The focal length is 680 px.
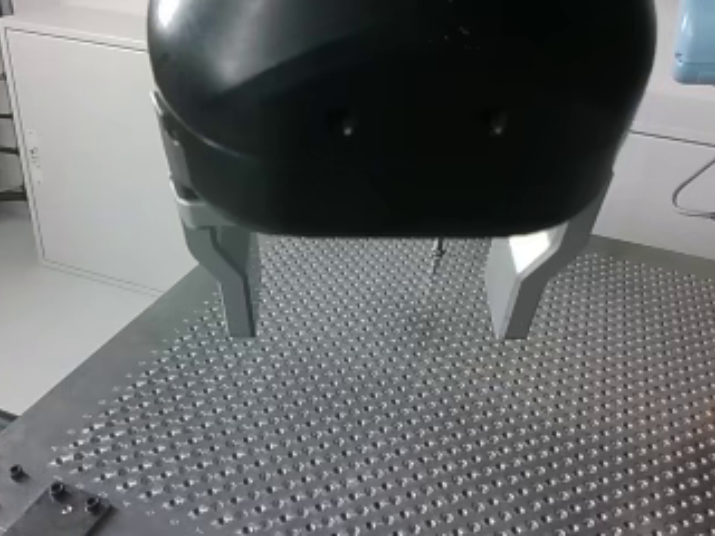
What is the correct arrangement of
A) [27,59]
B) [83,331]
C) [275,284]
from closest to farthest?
[275,284] < [27,59] < [83,331]

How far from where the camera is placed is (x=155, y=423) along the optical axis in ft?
1.829

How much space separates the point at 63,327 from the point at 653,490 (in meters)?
1.645

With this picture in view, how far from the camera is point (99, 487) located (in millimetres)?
493

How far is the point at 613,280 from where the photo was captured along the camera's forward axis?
33.95 inches

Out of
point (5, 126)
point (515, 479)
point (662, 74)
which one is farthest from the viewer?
point (5, 126)

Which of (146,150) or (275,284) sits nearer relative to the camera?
(275,284)

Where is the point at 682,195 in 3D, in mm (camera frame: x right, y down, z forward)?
(626, -139, 1351)

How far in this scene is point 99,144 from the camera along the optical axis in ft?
5.485

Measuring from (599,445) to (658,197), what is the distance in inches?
35.64

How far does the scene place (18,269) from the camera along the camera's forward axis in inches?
81.28

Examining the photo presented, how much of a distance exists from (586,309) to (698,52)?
1.131 ft

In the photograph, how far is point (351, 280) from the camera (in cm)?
79.7

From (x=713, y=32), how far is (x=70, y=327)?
171.7cm

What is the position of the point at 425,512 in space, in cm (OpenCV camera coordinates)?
(5.1, 18.3, 50.7)

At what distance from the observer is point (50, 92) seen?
1.643 metres

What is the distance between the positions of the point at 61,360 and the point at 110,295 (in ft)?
1.050

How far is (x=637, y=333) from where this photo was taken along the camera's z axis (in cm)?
75.6

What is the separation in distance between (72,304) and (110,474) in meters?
1.551

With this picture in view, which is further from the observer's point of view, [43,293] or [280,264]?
[43,293]

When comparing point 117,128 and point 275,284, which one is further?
point 117,128

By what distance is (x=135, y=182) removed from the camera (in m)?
1.693

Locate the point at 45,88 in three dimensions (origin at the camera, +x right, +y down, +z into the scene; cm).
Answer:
(-76.0, -43.8, 164.4)
